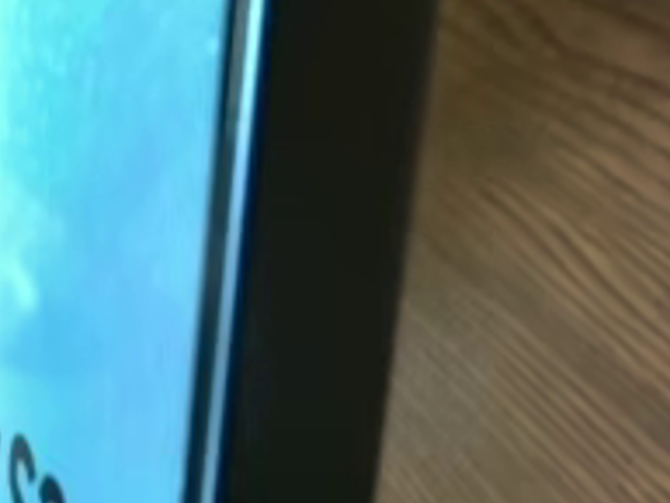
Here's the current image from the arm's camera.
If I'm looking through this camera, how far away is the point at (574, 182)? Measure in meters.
The depth is 0.303 m.

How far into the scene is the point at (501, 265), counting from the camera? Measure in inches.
Roughly 12.7 in from the viewpoint.

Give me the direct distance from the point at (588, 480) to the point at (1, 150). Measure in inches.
Best guess: 9.2 in.

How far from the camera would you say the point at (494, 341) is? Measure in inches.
That's 12.6 in.

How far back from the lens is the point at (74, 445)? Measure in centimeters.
Close to 6.4 cm.

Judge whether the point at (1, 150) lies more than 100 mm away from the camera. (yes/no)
No.

